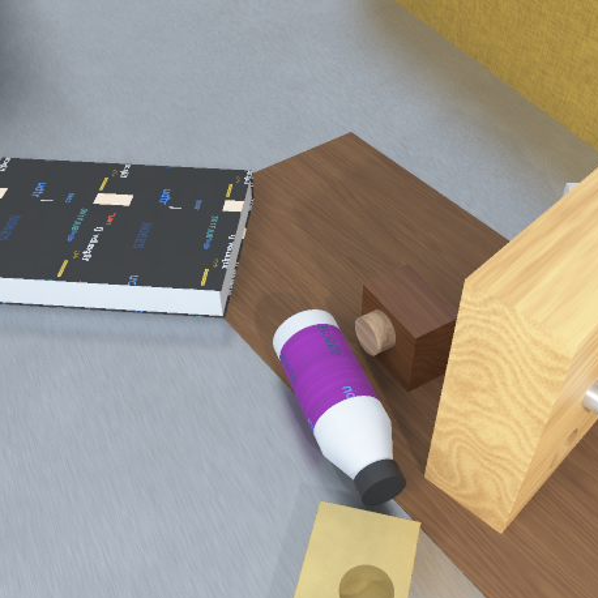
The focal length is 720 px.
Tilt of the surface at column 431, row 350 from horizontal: 90 degrees
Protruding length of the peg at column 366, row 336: 0.015 metres
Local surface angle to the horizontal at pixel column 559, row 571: 0 degrees
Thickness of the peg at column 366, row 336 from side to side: 0.029 metres
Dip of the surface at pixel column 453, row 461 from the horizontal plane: 90 degrees
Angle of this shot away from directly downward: 46 degrees
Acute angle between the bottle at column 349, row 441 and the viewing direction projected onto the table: 19 degrees
